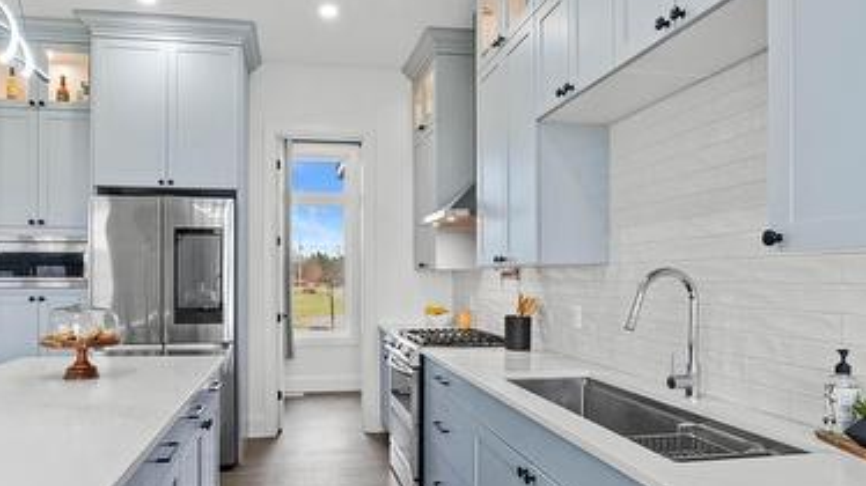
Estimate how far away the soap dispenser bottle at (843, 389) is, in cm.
142.2
